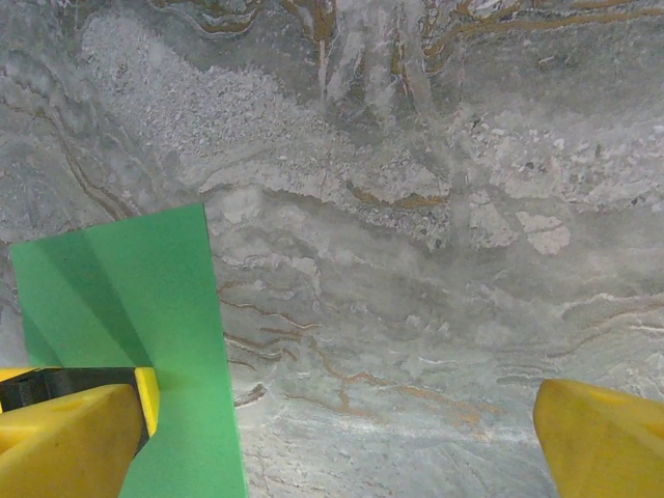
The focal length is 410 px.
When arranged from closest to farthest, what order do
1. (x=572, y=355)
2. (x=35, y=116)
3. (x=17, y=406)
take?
1. (x=572, y=355)
2. (x=17, y=406)
3. (x=35, y=116)

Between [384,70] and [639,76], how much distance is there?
0.078m

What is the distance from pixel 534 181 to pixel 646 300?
4.7 cm

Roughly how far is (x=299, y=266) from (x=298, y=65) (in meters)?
0.083

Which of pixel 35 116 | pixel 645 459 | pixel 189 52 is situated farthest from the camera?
pixel 35 116

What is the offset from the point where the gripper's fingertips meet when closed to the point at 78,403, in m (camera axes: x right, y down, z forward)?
(-0.053, -0.004, -0.011)

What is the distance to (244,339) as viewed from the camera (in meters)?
0.195

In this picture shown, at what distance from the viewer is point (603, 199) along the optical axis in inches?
4.75

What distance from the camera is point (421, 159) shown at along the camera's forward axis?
14.5 centimetres

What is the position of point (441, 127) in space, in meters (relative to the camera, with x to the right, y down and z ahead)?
(0.038, -0.043, 0.141)

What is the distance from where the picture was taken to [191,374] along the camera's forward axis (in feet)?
0.695

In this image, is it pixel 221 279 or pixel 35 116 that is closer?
pixel 221 279

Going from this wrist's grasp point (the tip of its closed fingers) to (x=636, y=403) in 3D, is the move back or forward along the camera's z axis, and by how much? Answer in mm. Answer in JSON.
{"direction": "back", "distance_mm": 17}

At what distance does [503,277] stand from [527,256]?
0.010 m

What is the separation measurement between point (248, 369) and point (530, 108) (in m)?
0.161

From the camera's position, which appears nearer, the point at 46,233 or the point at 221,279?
the point at 221,279

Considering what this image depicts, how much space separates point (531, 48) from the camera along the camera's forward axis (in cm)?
12.5

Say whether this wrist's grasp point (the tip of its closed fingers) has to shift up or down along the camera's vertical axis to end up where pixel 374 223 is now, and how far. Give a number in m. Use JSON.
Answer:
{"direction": "up", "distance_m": 0.045}

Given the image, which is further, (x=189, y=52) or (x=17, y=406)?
(x=189, y=52)

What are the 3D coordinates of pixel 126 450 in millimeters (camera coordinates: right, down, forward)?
(-46, 45, 90)

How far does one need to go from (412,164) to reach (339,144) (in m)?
0.031

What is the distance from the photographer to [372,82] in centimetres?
15.1

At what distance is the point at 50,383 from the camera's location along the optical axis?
164 millimetres

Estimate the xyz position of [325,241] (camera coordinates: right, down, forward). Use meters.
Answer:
(-0.003, -0.003, 0.168)

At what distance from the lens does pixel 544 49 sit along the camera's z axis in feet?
0.406

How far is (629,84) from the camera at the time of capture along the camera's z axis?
0.115 meters

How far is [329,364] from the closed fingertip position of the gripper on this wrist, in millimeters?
81
